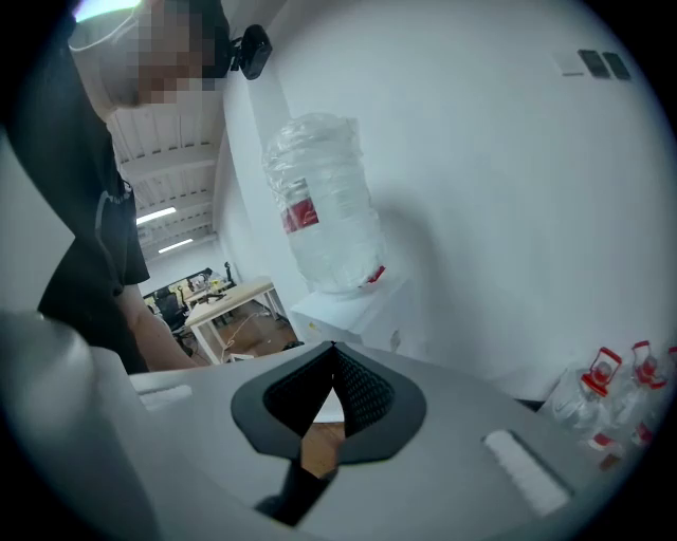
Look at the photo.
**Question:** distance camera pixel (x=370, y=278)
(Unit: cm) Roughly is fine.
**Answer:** About 37 centimeters from the camera.

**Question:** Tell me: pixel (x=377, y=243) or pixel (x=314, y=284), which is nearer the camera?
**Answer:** That's pixel (x=377, y=243).

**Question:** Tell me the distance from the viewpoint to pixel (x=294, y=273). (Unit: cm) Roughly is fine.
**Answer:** The camera is 82 centimeters from pixel (x=294, y=273).

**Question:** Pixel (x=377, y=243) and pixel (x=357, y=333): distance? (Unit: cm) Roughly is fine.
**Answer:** ~20 centimeters

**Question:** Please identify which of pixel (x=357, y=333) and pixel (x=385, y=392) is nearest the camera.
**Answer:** Pixel (x=385, y=392), it seems.

